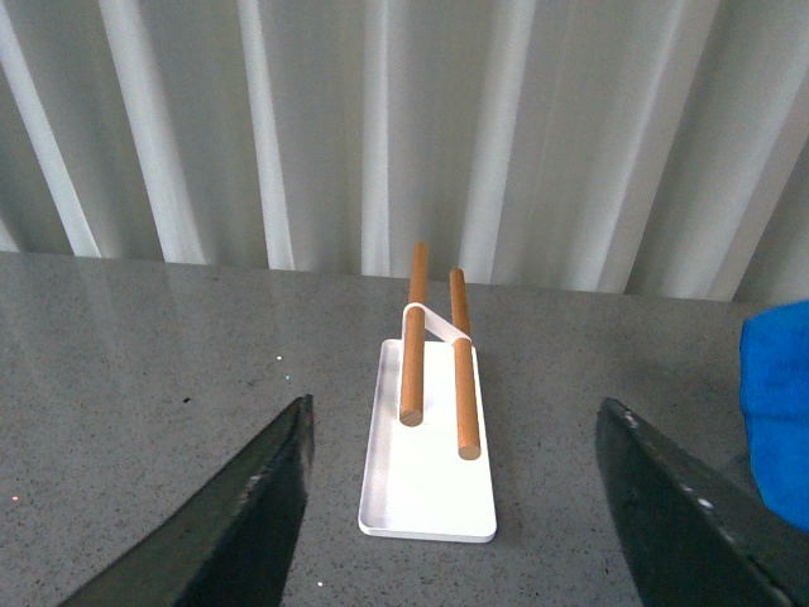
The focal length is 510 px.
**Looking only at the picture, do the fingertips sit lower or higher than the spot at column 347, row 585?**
Higher.

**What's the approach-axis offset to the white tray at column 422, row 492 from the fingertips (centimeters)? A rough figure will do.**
21 cm.

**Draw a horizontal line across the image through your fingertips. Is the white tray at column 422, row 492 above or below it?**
Below.

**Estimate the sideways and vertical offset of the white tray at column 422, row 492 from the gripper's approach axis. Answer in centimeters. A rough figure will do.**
Right: 1 cm; down: 27 cm.

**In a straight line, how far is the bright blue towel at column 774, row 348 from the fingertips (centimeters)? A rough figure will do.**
38 cm.

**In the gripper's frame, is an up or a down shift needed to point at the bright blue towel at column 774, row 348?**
Down.

